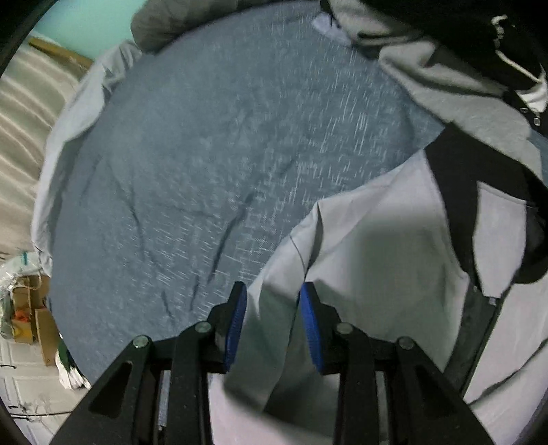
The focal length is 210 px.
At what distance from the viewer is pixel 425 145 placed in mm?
147

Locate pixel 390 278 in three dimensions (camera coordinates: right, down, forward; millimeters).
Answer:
(76, 29, 121)

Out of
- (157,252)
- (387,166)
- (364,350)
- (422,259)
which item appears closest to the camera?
(364,350)

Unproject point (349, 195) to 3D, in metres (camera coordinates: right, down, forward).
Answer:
(0.060, -0.031, 0.156)

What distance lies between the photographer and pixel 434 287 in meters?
0.112

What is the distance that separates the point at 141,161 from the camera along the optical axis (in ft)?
0.998

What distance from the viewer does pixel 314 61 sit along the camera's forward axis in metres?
0.205

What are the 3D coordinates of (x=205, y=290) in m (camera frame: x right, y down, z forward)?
(-0.069, 0.056, 0.200)

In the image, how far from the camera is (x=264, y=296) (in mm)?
139

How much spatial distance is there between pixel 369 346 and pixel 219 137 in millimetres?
254

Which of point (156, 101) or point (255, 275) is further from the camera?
point (156, 101)

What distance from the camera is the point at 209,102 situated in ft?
0.854

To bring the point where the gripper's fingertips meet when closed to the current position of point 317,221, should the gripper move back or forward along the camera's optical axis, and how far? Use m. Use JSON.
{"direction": "forward", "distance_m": 0.030}

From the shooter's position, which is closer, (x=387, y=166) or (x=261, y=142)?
(x=387, y=166)

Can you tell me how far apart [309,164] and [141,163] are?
29.5 centimetres

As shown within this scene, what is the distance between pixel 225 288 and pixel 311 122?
18.5cm

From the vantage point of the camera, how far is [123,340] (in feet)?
0.813

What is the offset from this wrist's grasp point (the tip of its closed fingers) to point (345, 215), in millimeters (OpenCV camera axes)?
(54, -51, 26)

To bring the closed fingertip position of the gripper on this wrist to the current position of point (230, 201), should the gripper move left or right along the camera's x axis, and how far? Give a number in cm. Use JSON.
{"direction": "left", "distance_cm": 4.4}

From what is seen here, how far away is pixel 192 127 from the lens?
0.262 m

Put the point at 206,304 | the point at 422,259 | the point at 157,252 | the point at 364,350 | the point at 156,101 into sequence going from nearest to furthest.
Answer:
the point at 364,350
the point at 422,259
the point at 206,304
the point at 157,252
the point at 156,101

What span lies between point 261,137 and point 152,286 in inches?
8.79

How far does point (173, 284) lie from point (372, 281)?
0.671 feet

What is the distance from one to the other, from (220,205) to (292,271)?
0.109m

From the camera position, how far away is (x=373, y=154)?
16.5cm

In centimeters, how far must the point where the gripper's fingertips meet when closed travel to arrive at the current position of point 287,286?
1.6

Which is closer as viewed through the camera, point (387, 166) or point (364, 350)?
point (364, 350)
